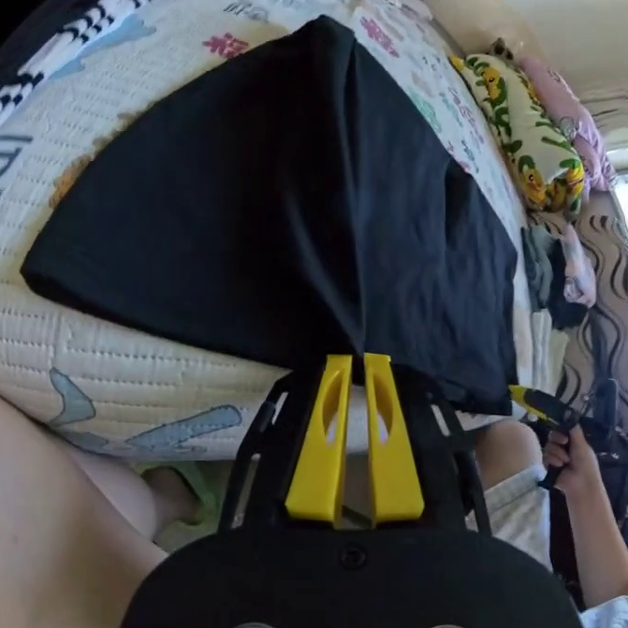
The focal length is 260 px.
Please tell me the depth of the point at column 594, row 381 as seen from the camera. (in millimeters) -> 640 millimetres
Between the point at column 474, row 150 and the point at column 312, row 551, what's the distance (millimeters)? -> 814 millimetres
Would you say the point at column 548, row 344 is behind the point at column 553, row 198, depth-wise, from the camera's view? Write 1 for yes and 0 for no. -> 0
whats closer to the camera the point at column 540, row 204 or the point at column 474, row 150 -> the point at column 474, row 150
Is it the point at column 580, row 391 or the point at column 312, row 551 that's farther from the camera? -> the point at column 580, row 391
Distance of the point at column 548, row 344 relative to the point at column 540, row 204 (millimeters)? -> 834 millimetres
